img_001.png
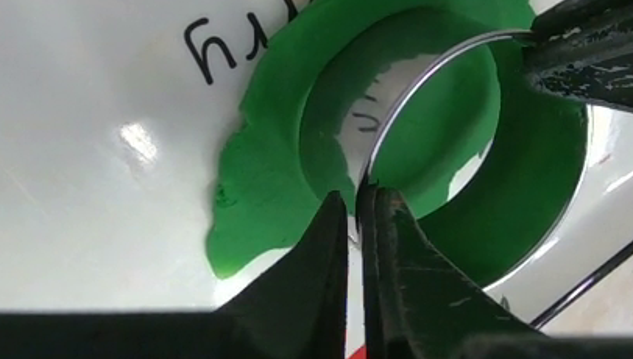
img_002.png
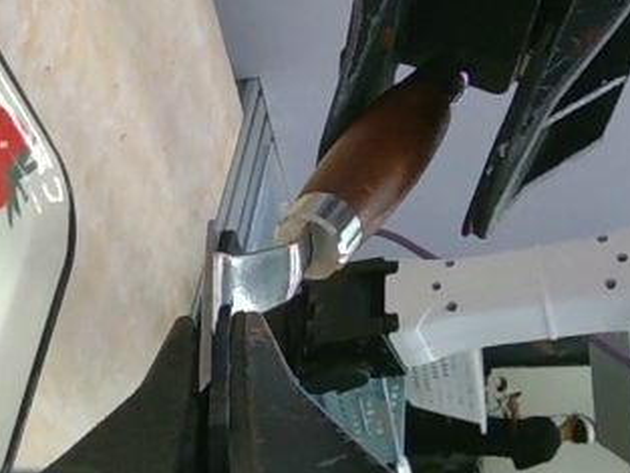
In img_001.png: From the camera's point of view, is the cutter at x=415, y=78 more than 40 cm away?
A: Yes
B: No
B: No
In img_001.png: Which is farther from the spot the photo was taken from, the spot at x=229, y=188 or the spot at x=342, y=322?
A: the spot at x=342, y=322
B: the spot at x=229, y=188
B: the spot at x=229, y=188
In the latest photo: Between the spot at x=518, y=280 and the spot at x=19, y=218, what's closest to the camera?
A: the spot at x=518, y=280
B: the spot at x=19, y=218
B: the spot at x=19, y=218
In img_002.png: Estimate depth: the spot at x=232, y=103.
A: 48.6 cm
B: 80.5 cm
B: 80.5 cm
